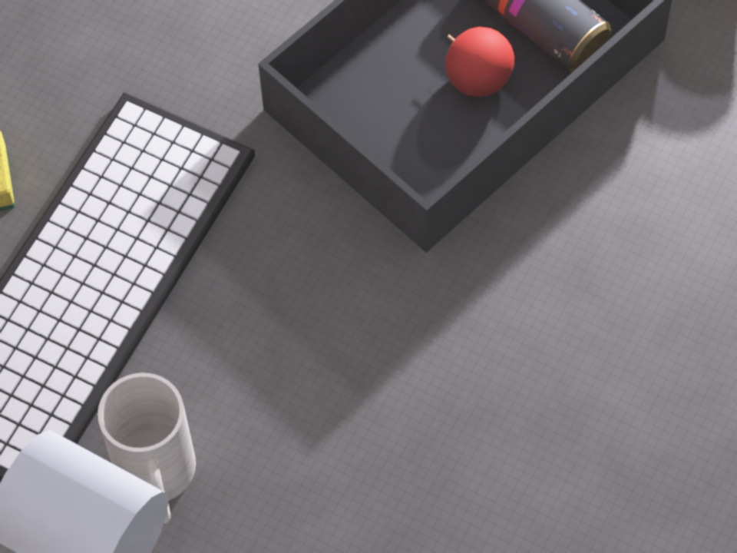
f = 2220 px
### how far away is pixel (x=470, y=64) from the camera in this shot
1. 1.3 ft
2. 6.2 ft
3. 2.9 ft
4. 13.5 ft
2

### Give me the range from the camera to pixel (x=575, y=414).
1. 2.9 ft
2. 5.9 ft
2

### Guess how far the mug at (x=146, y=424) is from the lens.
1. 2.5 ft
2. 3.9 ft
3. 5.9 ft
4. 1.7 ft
3

